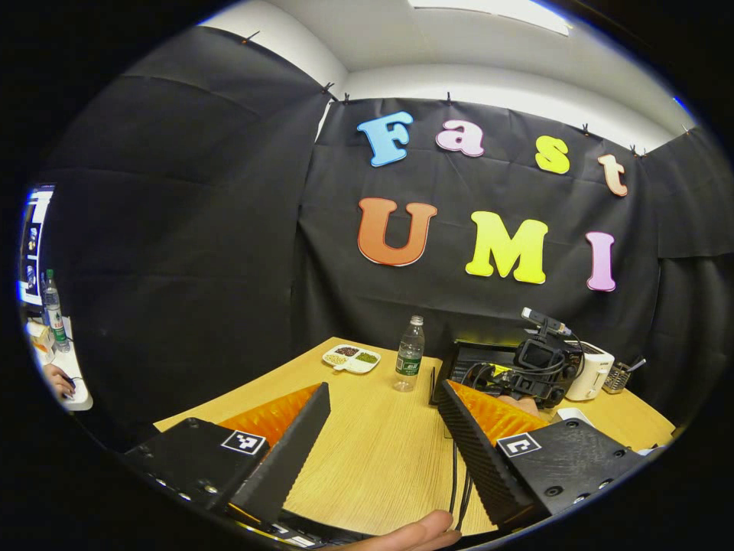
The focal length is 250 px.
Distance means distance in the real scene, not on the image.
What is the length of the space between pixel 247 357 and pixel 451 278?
2.645 ft

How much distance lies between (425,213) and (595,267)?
0.741 m

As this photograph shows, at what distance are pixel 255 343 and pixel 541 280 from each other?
42.81 inches

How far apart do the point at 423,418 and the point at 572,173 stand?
1.201 metres

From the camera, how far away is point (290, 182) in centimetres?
83.1

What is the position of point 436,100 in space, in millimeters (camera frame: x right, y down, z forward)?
(303, -953, 849)

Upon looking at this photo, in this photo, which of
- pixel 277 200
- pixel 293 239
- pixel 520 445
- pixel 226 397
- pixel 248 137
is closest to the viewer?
pixel 520 445

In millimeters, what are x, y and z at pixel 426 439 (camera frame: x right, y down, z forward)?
(100, 333, 339)

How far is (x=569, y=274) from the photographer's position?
2.330ft

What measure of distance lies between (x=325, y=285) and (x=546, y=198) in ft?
3.230

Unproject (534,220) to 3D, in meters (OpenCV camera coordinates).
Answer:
(0.640, -0.252, 0.772)

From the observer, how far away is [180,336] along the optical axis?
553mm

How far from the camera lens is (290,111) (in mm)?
724

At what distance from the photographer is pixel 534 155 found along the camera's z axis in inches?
29.95

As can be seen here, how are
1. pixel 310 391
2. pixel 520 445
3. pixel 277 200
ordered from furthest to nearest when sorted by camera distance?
pixel 277 200
pixel 310 391
pixel 520 445

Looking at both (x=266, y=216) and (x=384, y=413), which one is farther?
(x=266, y=216)

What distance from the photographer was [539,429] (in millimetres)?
61

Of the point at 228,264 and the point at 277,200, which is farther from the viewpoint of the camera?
the point at 277,200

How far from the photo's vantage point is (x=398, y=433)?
0.358 metres

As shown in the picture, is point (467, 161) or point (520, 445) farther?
point (467, 161)

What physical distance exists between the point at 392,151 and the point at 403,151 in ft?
0.148

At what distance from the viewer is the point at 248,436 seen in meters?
0.067

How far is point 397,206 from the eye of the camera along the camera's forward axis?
2.924 ft
